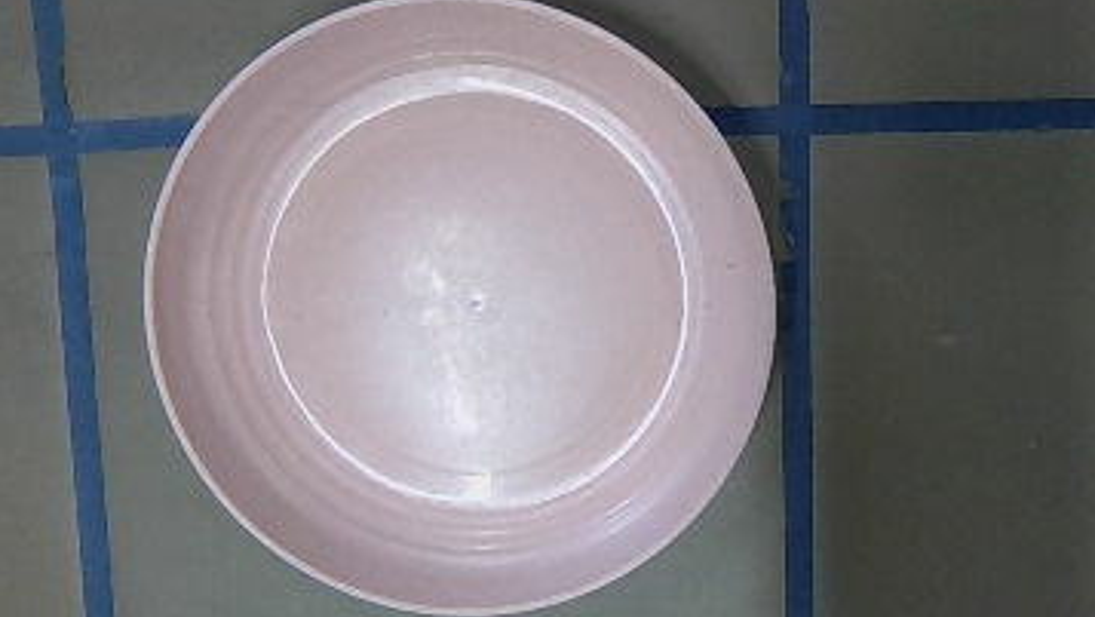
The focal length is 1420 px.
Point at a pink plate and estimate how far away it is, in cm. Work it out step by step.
Location: (464, 277)
Endpoints: (148, 303), (771, 303)
Span in the image = 771 - 148 = 623 px
Actual span ≈ 20.3 cm
Depth = focal length × actual span / span in the image = 1420 × 20.3 / 623 = 46.3 cm
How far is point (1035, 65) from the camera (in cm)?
46.9
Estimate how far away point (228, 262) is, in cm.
47.0
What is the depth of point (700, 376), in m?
0.479
